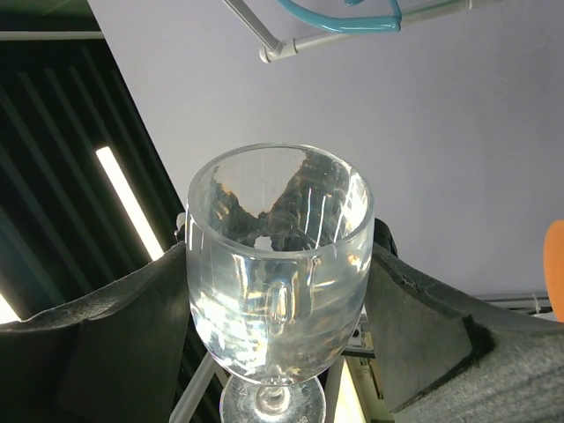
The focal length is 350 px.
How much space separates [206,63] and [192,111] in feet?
0.345

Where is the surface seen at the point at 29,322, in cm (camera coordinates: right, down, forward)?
(-5.0, 2.2, 6.8)

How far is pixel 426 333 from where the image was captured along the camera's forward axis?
82 millimetres

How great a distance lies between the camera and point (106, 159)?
6.563 feet

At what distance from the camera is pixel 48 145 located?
5.583 feet

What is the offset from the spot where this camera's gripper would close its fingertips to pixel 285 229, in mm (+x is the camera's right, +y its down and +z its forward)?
(3, -9, 0)

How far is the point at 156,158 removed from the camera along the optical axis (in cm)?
237.0

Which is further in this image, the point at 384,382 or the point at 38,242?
the point at 38,242

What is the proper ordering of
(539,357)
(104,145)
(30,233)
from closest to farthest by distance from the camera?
(539,357)
(30,233)
(104,145)

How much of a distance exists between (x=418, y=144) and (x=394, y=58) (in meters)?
0.159

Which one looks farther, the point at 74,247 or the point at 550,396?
the point at 74,247

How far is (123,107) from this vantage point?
2160 mm

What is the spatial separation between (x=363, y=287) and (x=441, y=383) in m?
0.048

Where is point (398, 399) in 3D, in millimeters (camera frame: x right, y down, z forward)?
(35, 56, 101)

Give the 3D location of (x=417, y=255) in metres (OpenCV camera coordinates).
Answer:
(0.294, 0.092, 0.744)

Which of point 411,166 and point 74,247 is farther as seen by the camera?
point 74,247

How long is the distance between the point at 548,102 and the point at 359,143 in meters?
0.303

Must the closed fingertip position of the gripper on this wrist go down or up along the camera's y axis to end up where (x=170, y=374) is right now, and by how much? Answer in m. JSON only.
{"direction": "down", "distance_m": 0.037}

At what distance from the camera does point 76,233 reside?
5.858 feet

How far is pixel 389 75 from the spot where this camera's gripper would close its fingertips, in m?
0.541

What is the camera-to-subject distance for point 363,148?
2.178ft

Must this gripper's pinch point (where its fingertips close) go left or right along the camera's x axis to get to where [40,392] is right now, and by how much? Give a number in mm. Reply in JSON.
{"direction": "left", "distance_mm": 39}

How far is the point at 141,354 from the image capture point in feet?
0.295

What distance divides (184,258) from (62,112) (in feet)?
6.784

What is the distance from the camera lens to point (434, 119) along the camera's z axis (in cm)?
60.3

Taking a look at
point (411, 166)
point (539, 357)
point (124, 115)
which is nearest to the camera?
point (539, 357)

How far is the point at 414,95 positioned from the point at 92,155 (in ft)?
6.107
